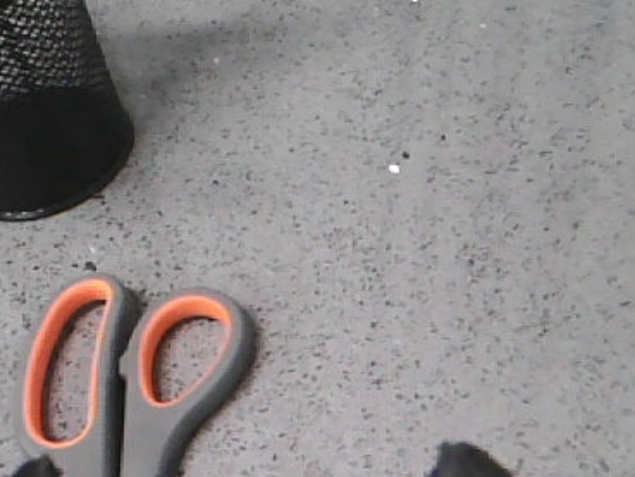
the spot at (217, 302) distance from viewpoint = 0.281 metres.
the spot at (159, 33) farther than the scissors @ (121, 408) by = 0.151 metres.
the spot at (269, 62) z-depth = 0.387 metres.
